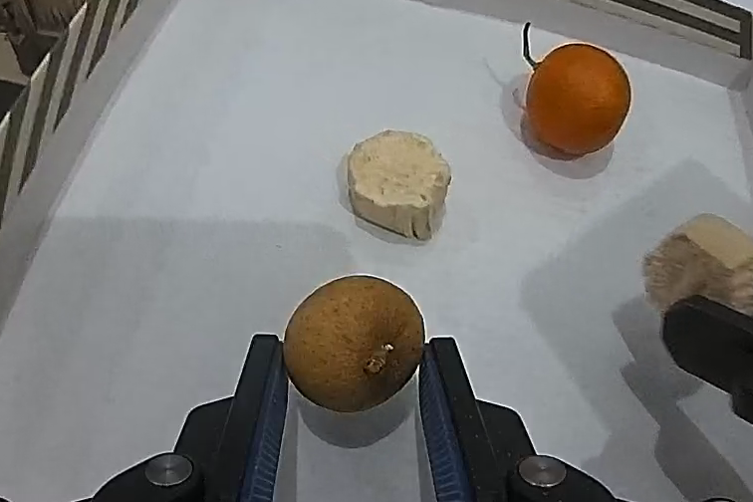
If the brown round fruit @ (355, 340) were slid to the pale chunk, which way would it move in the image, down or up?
up
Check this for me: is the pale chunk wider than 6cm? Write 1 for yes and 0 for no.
0
